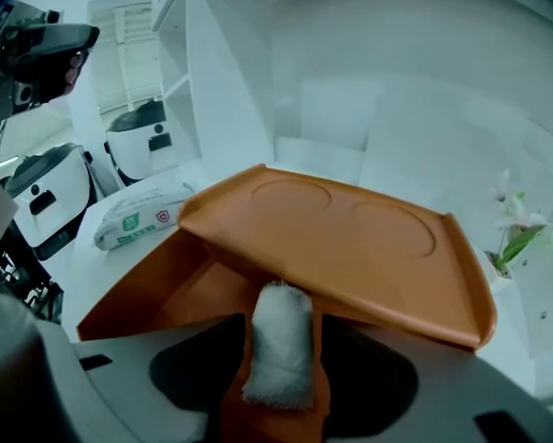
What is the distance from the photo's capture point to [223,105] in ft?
1.073

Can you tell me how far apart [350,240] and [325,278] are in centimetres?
4.0

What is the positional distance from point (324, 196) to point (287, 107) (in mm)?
473

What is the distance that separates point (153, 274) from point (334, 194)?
191 mm

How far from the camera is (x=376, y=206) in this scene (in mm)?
147

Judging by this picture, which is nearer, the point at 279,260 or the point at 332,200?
the point at 279,260

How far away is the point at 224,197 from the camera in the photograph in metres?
0.162

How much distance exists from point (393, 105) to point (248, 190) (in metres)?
0.316

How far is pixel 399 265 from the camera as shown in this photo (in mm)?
92

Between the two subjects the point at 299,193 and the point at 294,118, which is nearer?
the point at 299,193

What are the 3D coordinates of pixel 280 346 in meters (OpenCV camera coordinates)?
(0.001, 0.074, 0.080)

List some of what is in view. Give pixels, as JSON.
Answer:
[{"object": "small white pouch", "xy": [282, 368]}]

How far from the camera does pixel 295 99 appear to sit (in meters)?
0.442

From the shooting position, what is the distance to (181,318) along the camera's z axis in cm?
12.8

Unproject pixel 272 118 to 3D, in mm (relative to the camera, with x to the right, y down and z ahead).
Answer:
(-14, -303, 436)

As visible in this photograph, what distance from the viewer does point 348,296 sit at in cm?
8.2

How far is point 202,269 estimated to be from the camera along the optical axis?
0.535ft

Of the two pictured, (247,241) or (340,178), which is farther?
(340,178)
